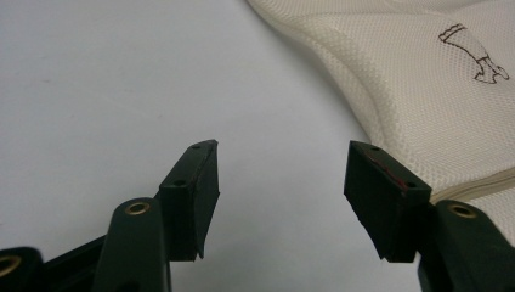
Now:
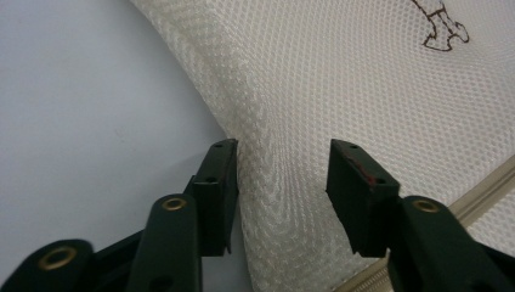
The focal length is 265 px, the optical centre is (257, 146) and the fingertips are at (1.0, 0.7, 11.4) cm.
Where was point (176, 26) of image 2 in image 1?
[324, 45]
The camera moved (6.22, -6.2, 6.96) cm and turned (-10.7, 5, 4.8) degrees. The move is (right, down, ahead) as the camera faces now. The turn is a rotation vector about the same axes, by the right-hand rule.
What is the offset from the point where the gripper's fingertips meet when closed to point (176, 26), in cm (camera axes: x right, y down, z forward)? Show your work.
Same point in image 1: (324, 45)
Lens distortion: small
Corrected for the turn = (324, 45) rotated by (10.7, -5, -4.8) degrees = (294, -19)
Disparity in x = 294 - 176 = 118 px
Pixels from centre = 294 - 257 = 37 px
Depth = (focal length * move right - pixels from centre * move ahead) / disparity = (265 * 6.22 - 37 * 6.96) / 118 = (1648.3 - 257.52) / 118 = 1390.78 / 118 = 11.8 cm
Right of the camera = (x - centre x) * depth / focal length = (176 - 257) * 11.8 / 265 = -3.6 cm
Down from the camera = (y - centre y) * depth / focal length = (26 - 146) * 11.8 / 265 = -5.3 cm
Offset = (right, down, depth) - fingertips = (-3.6, -5.3, 11.8) - (1.0, 0.7, 11.4) = (-4.6, -6.0, 0.4) cm
Is that point where the fingertips would close? no
